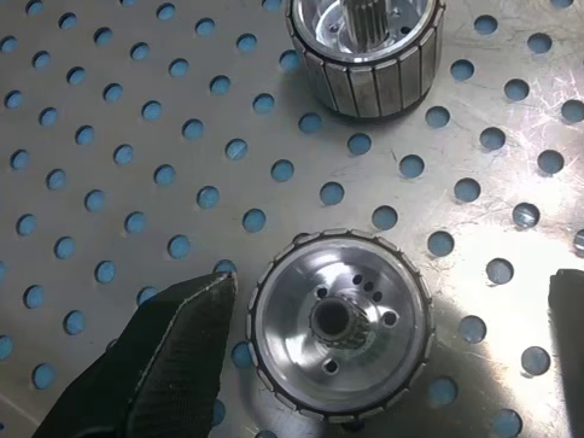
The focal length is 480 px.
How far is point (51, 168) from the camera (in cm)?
13.8
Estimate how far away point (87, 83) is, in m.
0.144
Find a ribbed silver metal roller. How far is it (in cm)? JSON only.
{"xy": [367, 38], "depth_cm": 10.7}
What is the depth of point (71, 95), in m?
0.143
